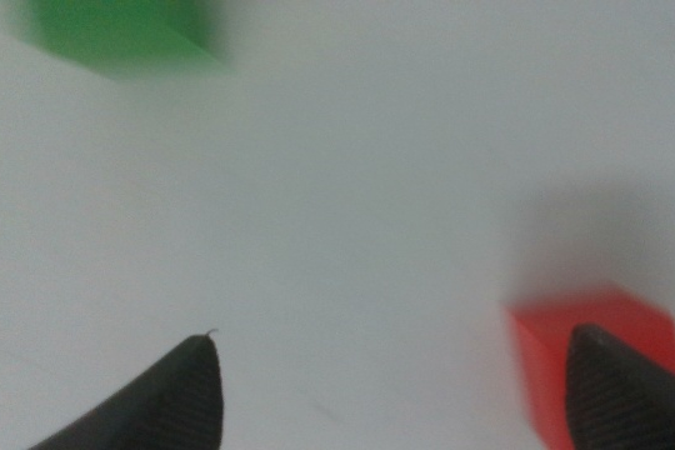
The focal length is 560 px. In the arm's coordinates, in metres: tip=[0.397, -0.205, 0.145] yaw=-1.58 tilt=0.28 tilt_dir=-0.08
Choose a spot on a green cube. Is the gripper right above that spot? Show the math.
Green cube: pixel (119, 30)
Spot straight below the gripper: (383, 263)
Offset right in the picture ~ -0.095 m
Offset up in the picture ~ 0.096 m
Picture right, in the arm's axes = (cos(yaw), sin(yaw)) = (cos(-1.58), sin(-1.58)) = (-0.009, -1.000)
Picture up, in the arm's axes = (-sin(yaw), cos(yaw)) = (1.000, -0.009)
Move = offset right * picture right + offset up * picture up = -0.095 * (-0.009, -1.000) + 0.096 * (1.000, -0.009) = (0.097, 0.094) m
Goal = tip + move = (0.397, -0.205) + (0.097, 0.094) = (0.494, -0.111) m
Distance to move = sqrt(0.097**2 + 0.094**2) = 0.135 m
Lined up (within 0.02 m)? 0.135 >= 0.02, so no
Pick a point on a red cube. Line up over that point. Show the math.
Red cube: pixel (549, 334)
Spot straight below the gripper: (383, 263)
Offset right in the picture ~ 0.062 m
Offset up in the picture ~ -0.026 m
Picture right, in the arm's axes = (cos(yaw), sin(yaw)) = (cos(-1.58), sin(-1.58)) = (-0.009, -1.000)
Picture up, in the arm's axes = (-sin(yaw), cos(yaw)) = (1.000, -0.009)
Move = offset right * picture right + offset up * picture up = 0.062 * (-0.009, -1.000) + (-0.026) * (1.000, -0.009) = (-0.027, -0.062) m
Goal = tip + move = (0.397, -0.205) + (-0.027, -0.062) = (0.370, -0.267) m
Distance to move = sqrt((-0.027)**2 + (-0.062)**2) = 0.068 m
Lined up before the move (within 0.02 m)? 0.068 >= 0.02, so no
